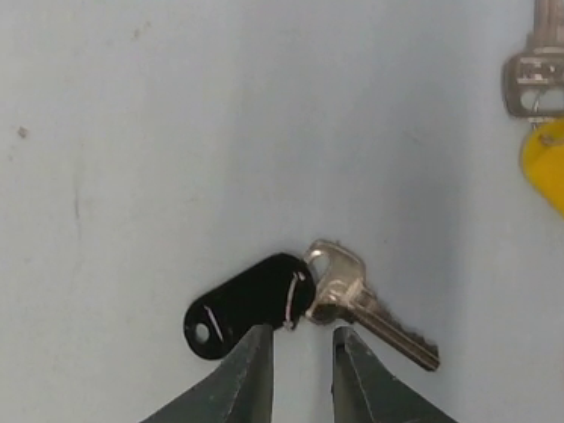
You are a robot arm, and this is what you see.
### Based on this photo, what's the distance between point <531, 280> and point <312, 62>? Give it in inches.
It comes to 3.7 in.

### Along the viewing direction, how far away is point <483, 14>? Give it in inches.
The camera is 7.0 in from point <483, 14>.

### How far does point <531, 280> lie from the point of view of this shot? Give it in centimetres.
Somewhere near 16.5 cm.

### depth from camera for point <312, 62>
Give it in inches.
It's roughly 7.6 in from the lens.

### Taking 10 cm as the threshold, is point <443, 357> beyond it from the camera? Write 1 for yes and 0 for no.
1

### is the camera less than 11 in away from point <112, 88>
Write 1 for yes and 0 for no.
1

